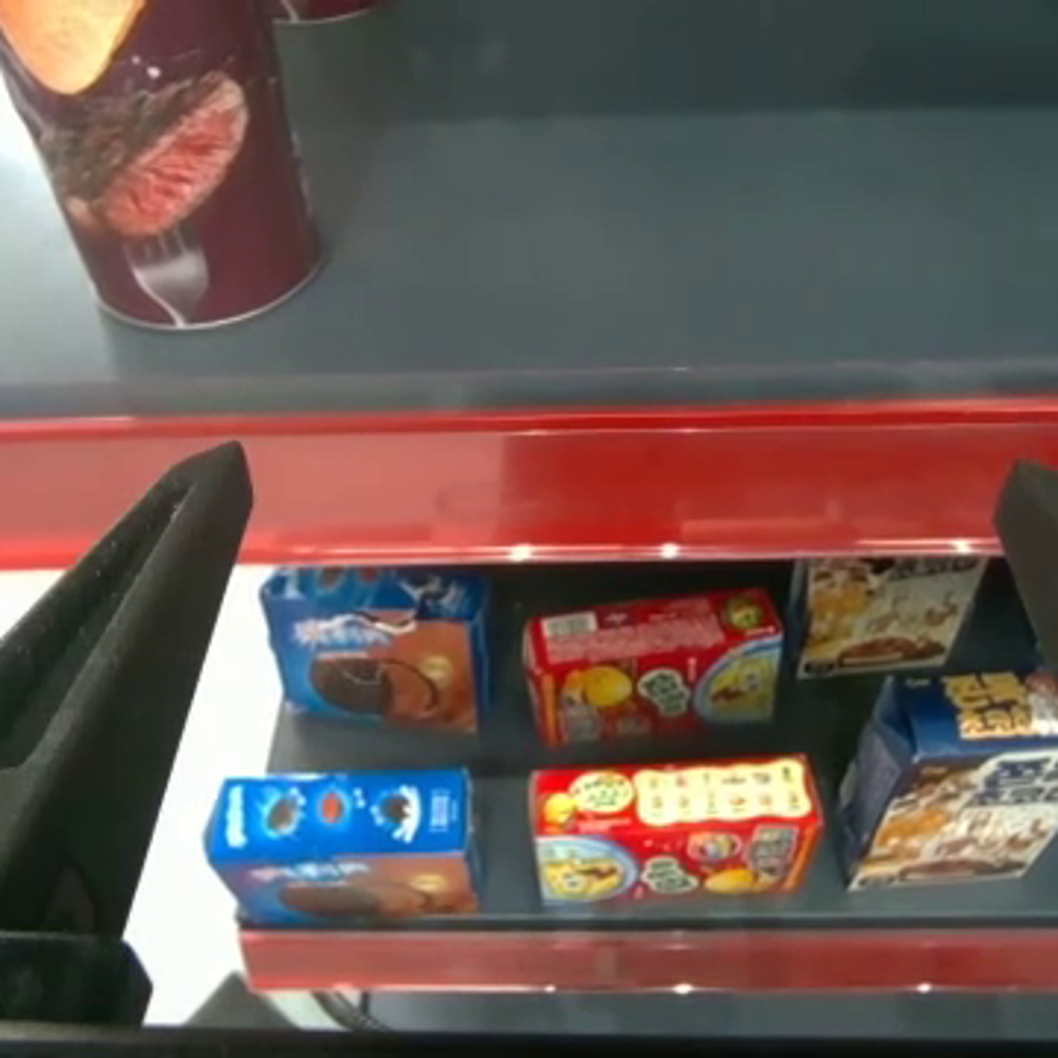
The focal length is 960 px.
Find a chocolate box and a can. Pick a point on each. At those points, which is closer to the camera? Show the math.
Chocolate box: at (342, 850), depth ≈ 46.3 cm
Can: at (145, 86), depth ≈ 20.8 cm
Depths: 20.8 < 46.3
Closer: can
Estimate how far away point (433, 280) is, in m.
0.258
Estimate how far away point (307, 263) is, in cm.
25.9
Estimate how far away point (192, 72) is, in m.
0.209
